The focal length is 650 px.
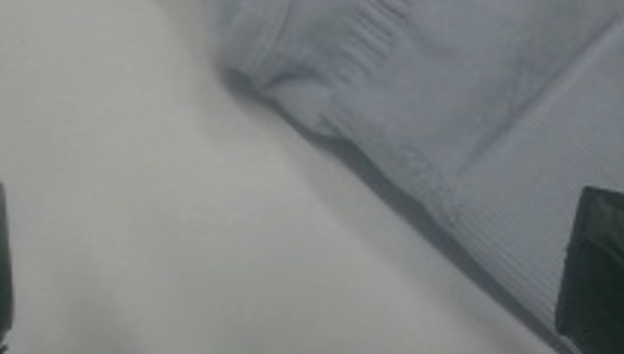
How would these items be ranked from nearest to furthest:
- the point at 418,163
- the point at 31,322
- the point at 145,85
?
the point at 31,322, the point at 418,163, the point at 145,85

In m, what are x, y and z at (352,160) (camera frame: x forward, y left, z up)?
(0.191, -0.011, 0.005)

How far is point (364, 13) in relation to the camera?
18.3 centimetres

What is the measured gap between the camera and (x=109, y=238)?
159 mm

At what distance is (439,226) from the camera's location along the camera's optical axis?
0.178 metres

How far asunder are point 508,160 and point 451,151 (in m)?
0.015

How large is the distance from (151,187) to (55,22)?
85 mm

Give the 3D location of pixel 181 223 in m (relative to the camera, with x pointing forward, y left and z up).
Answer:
(0.166, 0.034, -0.012)

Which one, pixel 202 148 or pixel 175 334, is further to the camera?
pixel 202 148

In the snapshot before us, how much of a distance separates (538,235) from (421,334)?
36 millimetres

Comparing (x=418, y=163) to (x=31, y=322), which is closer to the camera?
(x=31, y=322)

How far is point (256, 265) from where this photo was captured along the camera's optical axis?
16.1 cm

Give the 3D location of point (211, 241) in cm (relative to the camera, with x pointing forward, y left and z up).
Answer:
(16.4, 2.6, -1.6)

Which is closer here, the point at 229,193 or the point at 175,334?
the point at 175,334

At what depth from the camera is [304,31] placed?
184 millimetres

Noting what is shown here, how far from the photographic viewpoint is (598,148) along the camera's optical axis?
0.572ft

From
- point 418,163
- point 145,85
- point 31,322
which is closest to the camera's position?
point 31,322

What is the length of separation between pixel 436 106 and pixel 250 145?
53 millimetres

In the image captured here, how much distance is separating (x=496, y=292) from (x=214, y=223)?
72mm

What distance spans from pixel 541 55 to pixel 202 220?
0.098 metres

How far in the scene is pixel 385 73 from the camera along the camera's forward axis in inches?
6.94

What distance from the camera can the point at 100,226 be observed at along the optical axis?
0.161 meters

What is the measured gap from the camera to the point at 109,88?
0.197 meters
